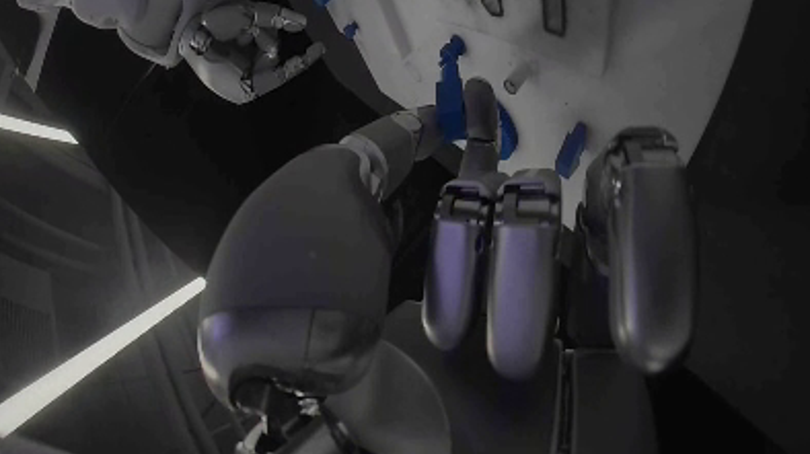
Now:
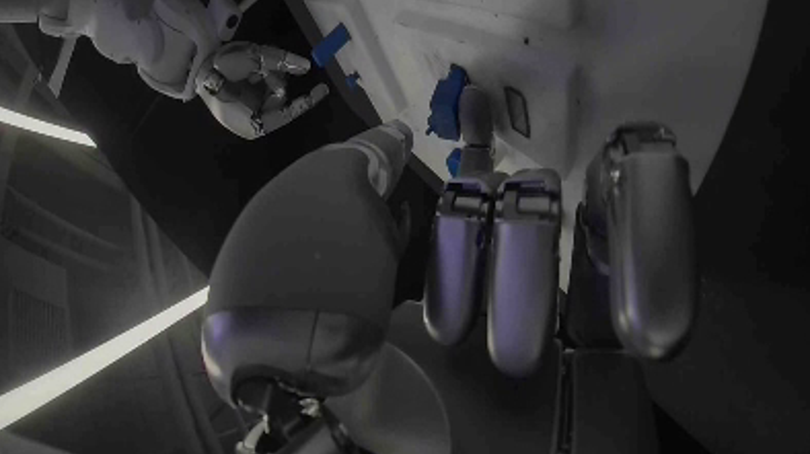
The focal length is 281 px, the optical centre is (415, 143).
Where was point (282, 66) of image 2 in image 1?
[276, 22]
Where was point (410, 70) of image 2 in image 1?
[421, 4]
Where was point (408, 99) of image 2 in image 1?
[413, 44]
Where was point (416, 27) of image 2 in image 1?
out of view
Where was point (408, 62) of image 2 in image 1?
out of view
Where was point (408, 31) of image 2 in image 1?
out of view
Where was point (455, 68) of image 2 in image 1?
out of view
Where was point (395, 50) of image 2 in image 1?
out of view
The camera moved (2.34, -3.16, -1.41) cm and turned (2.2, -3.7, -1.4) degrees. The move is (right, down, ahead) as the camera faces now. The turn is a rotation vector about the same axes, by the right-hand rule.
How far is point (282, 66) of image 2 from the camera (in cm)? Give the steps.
Same point in image 1: (276, 22)
Lens distortion: too large to triangulate
Depth ≈ 32.2 cm
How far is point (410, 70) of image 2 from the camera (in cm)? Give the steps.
Same point in image 1: (421, 4)
Lens distortion: too large to triangulate
Depth ≈ 22.5 cm
